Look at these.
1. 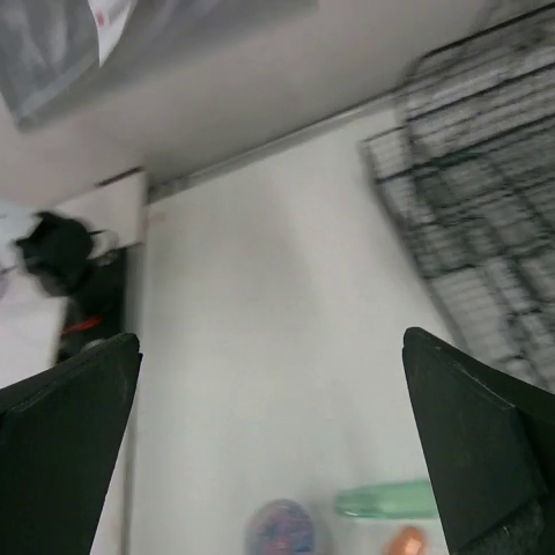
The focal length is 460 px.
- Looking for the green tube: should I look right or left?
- right
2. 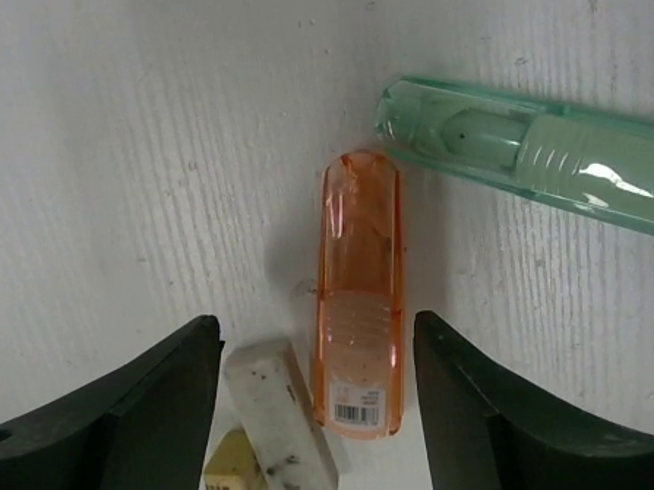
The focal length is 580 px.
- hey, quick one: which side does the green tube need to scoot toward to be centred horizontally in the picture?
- left
